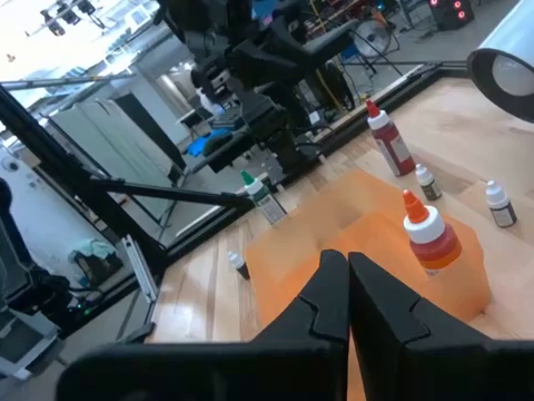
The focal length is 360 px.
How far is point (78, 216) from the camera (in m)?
3.807
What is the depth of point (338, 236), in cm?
50.4
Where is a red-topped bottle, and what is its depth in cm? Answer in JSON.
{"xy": [385, 133], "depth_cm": 50.4}
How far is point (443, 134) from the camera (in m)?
0.565
